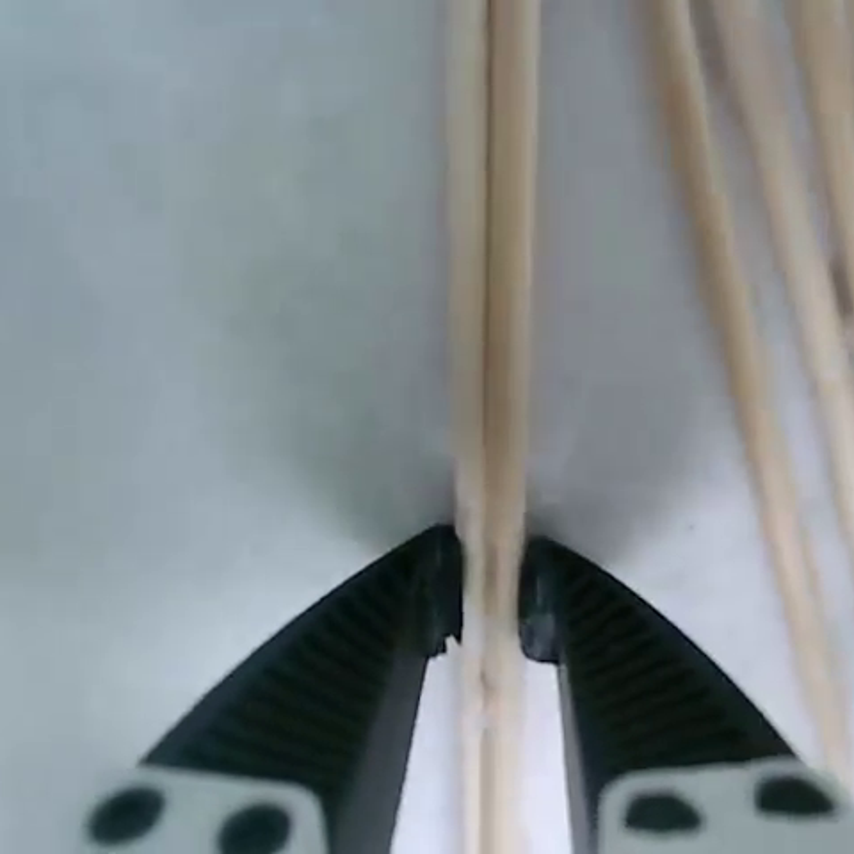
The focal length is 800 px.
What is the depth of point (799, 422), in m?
0.130
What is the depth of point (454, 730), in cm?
14.2
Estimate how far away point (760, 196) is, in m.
0.119
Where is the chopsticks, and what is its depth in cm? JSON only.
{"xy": [509, 265], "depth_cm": 11.8}
